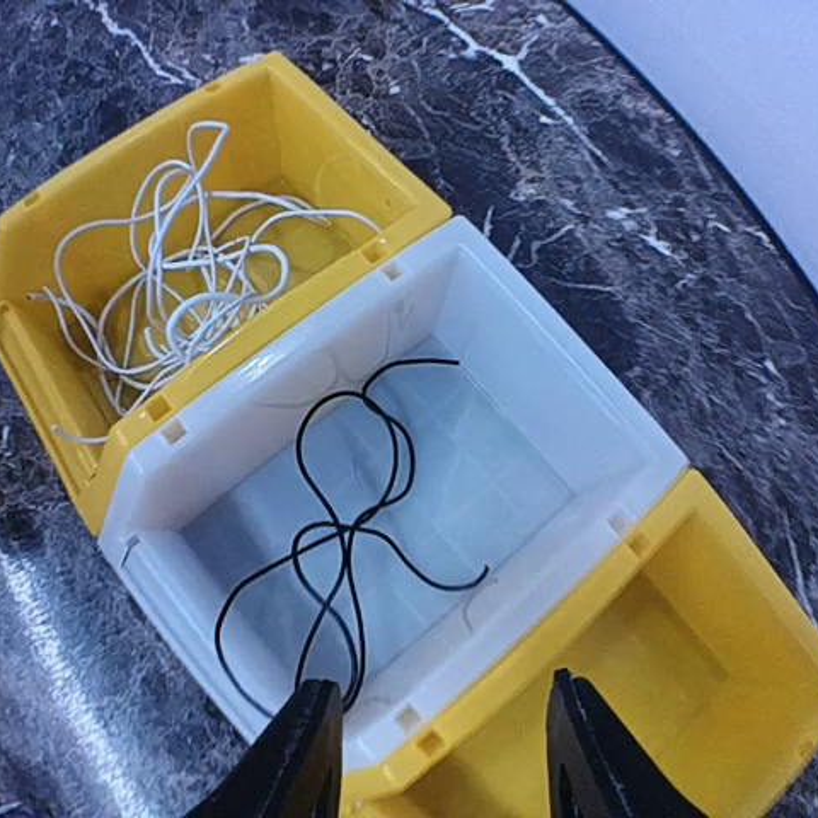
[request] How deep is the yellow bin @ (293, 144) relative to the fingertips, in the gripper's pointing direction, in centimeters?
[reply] ~19.4 centimeters
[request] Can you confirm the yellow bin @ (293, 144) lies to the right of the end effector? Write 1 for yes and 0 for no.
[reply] 0
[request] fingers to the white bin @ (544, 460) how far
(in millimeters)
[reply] ~160 millimeters
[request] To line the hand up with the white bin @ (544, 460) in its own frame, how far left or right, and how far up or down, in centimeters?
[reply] right: 4.2 centimeters / down: 3.7 centimeters
